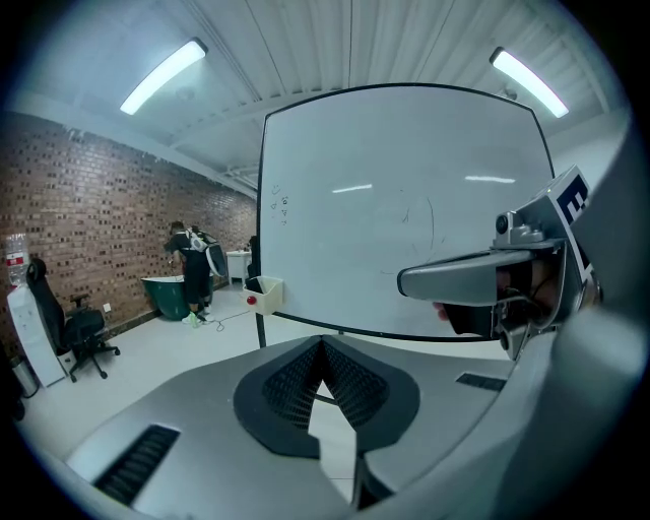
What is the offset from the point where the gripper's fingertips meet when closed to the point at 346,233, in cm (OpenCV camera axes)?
(7.0, -12.7, 35.7)

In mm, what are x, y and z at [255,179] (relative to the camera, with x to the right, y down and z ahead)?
(-1744, -2055, 3619)

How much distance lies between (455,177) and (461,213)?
0.363ft

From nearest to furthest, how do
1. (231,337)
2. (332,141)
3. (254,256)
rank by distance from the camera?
(332,141)
(254,256)
(231,337)

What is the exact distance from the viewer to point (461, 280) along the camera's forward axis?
76mm

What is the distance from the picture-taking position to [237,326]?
178.1 centimetres

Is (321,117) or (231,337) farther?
(231,337)

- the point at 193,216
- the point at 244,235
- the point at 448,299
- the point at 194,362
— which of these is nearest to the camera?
the point at 448,299

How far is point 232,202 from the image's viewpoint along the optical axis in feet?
11.57

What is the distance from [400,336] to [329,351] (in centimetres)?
45.8

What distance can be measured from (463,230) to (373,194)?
28.7 cm

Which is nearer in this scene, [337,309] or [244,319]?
[337,309]

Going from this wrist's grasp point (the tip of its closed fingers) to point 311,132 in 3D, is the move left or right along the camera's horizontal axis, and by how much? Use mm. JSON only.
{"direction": "left", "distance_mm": 45}

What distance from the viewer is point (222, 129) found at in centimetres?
171.8

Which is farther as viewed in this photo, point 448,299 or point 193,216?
point 193,216

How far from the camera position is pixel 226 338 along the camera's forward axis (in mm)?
1504

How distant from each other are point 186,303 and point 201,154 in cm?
273.4

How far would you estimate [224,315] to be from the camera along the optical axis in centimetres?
201.6

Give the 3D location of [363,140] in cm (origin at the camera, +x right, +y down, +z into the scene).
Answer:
(13.4, -37.5, 41.5)

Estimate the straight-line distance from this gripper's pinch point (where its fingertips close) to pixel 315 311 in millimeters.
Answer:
446

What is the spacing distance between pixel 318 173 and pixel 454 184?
428 mm

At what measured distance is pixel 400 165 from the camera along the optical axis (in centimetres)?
38.7

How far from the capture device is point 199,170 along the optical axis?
7.679ft

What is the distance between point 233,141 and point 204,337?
10.006 feet

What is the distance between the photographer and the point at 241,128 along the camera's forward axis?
70.85 inches

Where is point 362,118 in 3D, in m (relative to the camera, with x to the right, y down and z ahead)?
(0.138, -0.470, 0.404)

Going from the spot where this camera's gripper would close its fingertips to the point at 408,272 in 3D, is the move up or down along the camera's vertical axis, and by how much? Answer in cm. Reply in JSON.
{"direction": "up", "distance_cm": 4.2}
